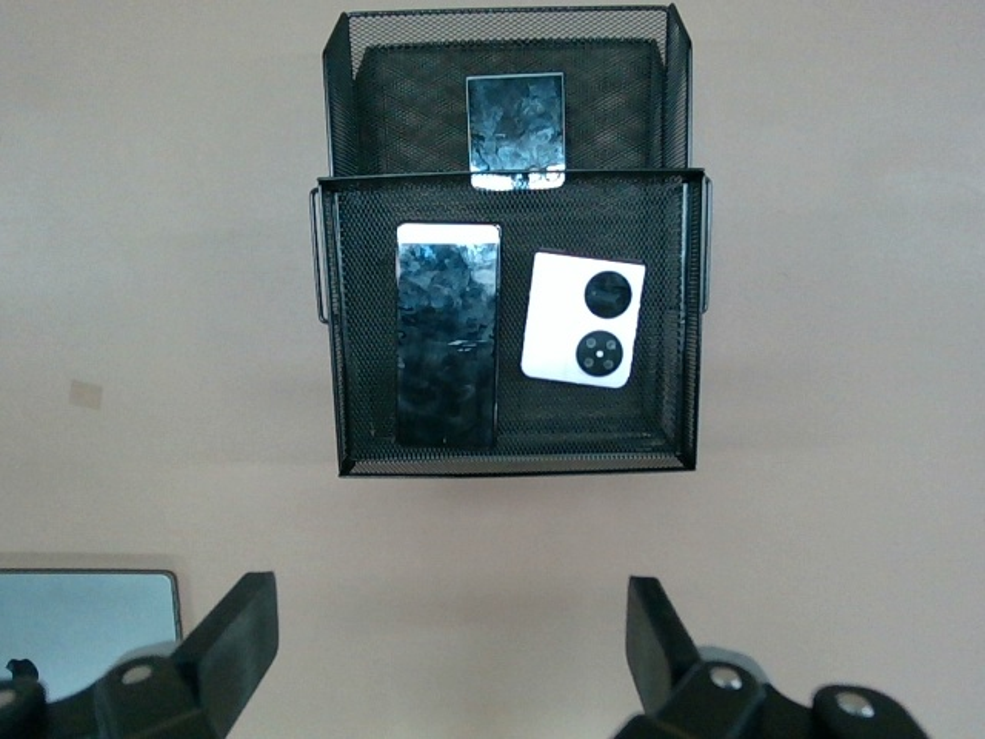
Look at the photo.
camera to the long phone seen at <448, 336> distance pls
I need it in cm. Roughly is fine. 42 centimeters.
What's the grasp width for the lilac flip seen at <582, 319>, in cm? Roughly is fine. The lilac flip seen at <582, 319>: about 8 centimeters.
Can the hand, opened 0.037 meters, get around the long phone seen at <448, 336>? no
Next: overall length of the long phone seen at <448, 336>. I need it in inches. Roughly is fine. About 6 inches.
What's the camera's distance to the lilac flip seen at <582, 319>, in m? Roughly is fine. Its depth is about 0.40 meters.
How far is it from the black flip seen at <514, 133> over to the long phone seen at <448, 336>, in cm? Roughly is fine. It comes to 16 centimeters.
